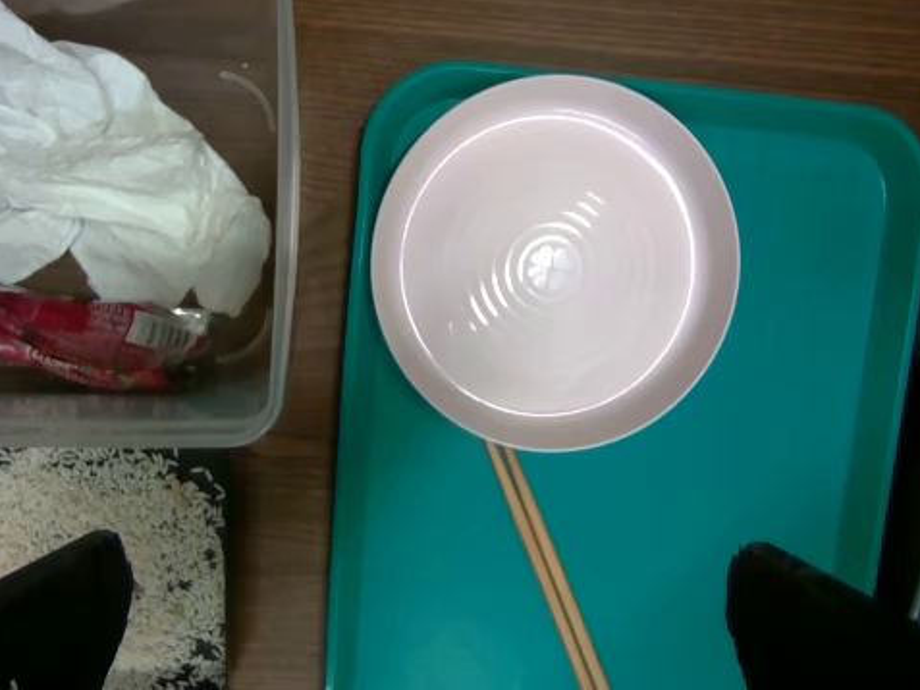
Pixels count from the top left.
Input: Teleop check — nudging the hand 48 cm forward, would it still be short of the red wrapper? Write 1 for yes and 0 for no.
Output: 0
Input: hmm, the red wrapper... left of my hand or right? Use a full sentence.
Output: To line up with the red wrapper, the gripper must shift left.
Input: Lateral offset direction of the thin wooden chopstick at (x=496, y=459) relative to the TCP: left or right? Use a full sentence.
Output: The thin wooden chopstick at (x=496, y=459) lies to the gripper's right.
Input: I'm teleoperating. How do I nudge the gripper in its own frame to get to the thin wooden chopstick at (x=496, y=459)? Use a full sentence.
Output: Measured from the fingertips in the gripper's own frame, the thin wooden chopstick at (x=496, y=459) lies 3.5 cm right, 13.2 cm down and 20.6 cm forward.
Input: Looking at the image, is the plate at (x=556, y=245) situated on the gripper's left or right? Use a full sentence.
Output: The plate is positioned to the gripper's right.
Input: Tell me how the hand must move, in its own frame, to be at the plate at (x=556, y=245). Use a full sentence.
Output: In the end effector's own frame, reaching the plate at (x=556, y=245) takes a move of 6.5 cm right, 2.5 cm down and 24.6 cm forward.
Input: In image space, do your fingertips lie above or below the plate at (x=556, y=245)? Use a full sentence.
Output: In the shot, the fingertips are below the plate at (x=556, y=245).
